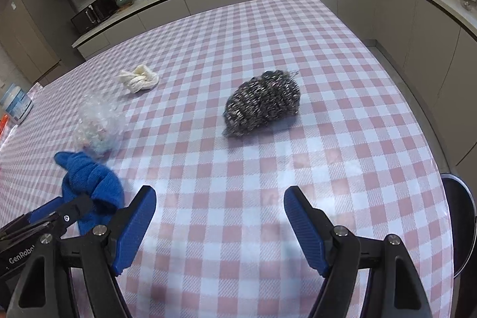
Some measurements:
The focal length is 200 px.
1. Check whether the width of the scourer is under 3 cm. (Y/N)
N
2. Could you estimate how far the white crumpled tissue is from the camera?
28.3 cm
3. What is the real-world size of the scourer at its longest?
7.1 cm
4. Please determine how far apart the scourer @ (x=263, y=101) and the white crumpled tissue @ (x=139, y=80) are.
20.4 cm
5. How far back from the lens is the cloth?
17.1 cm
